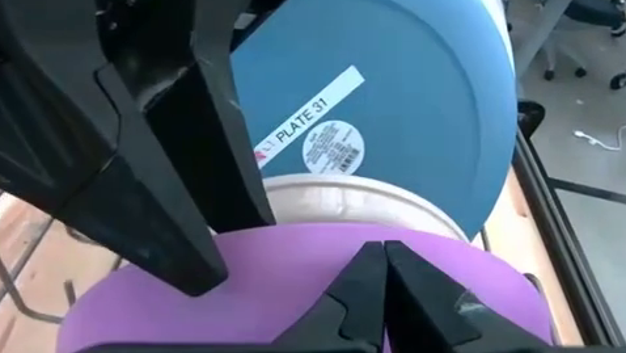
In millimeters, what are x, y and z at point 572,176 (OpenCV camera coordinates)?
(1270, 0, 1969)

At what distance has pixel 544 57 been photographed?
9.092 feet

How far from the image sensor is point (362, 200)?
0.160 m

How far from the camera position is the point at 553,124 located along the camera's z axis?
7.423 ft

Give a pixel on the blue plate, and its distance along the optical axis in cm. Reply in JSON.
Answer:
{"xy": [352, 103], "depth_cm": 23.4}

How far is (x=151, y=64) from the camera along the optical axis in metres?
0.120

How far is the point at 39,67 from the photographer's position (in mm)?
73

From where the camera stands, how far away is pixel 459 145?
9.57 inches

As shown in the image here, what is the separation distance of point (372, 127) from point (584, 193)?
2.081 meters

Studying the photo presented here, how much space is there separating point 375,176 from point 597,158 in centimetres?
239.0

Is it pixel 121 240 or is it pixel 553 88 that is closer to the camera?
pixel 121 240

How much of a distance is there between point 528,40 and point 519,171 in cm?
210.1

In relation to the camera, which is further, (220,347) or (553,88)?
(553,88)

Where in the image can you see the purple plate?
[300, 307]

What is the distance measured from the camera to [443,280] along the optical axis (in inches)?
3.12

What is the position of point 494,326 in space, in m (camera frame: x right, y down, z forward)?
(0.028, 0.023, 0.062)

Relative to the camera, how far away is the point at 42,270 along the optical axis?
1.069 ft

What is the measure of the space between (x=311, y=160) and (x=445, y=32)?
0.102m

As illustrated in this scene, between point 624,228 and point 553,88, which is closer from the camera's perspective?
point 624,228
